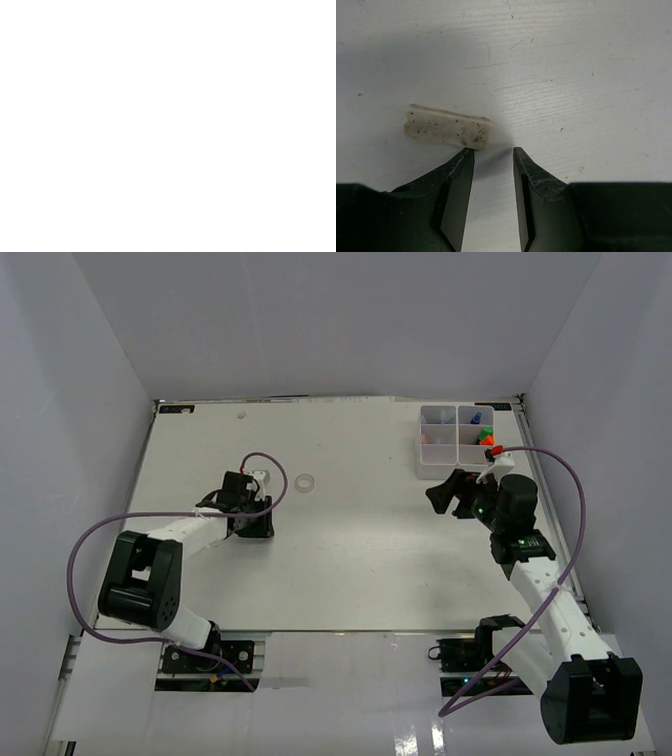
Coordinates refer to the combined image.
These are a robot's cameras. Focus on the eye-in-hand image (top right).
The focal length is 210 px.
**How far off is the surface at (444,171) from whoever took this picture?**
9.6 cm

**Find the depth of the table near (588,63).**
14.5 cm

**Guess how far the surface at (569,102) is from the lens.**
15.3 cm

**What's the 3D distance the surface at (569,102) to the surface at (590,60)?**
3.3 cm

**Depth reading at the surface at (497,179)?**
16.5 cm

